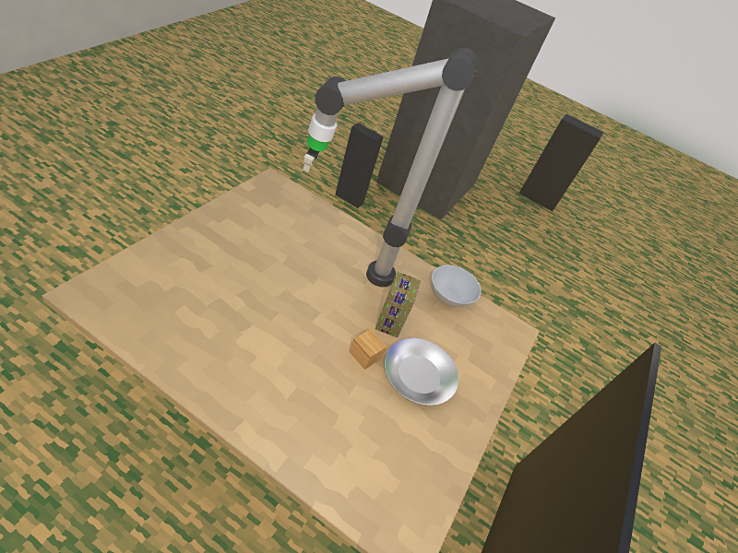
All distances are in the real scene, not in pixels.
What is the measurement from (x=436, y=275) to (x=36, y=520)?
142.7 cm

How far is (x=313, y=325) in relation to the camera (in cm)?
132.1

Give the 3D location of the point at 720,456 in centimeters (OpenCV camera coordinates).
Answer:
(164.8, 84.7, 226.0)

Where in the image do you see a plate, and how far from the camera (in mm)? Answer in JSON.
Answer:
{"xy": [422, 371], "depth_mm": 1299}

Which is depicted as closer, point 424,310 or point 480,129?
point 424,310

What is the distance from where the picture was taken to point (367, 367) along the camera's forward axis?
1.266m

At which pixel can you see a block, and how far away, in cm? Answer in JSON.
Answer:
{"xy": [367, 348], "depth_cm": 123.8}

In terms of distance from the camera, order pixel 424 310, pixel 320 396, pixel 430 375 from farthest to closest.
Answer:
pixel 424 310, pixel 430 375, pixel 320 396

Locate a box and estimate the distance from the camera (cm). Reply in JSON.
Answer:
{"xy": [398, 304], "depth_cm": 127.5}

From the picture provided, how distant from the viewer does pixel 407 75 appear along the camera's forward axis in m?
1.065

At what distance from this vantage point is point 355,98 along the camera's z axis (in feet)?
3.694

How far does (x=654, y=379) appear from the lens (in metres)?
1.253

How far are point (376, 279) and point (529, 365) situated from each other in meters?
1.250

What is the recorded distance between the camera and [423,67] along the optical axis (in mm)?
1052

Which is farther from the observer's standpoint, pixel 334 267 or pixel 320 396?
pixel 334 267

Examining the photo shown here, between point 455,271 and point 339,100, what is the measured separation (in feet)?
2.239

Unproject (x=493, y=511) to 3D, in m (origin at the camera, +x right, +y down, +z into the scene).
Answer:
(0.471, 0.887, 1.812)

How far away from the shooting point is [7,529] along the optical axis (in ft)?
4.650

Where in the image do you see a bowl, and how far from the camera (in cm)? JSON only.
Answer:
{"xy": [455, 286], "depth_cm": 156.2}

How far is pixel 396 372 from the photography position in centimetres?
127.2

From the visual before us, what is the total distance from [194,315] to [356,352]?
1.419 ft
